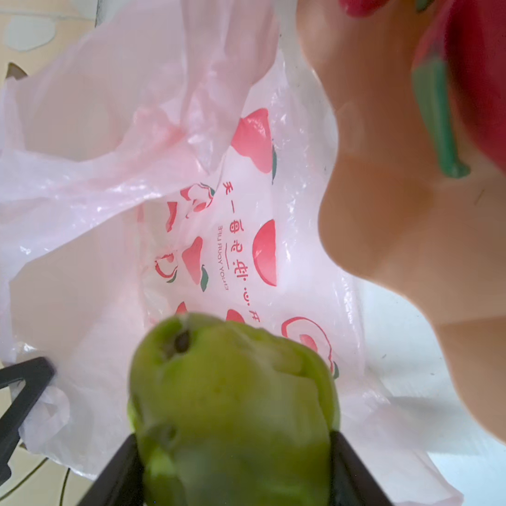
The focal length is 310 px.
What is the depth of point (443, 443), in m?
0.207
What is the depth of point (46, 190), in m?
0.147
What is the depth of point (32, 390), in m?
0.217
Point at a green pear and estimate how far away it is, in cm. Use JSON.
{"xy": [233, 409], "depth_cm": 7.8}
